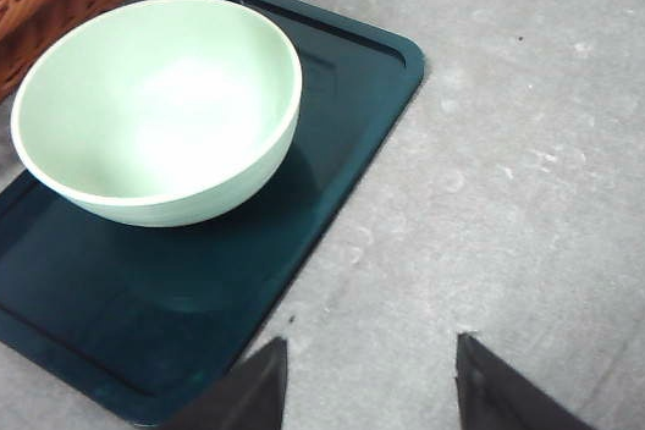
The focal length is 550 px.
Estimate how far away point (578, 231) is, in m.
0.29
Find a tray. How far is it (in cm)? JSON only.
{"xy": [137, 314], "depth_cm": 26.4}
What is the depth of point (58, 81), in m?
0.27
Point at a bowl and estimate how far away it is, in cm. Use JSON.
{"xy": [154, 117], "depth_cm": 30.8}
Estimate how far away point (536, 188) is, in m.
0.30
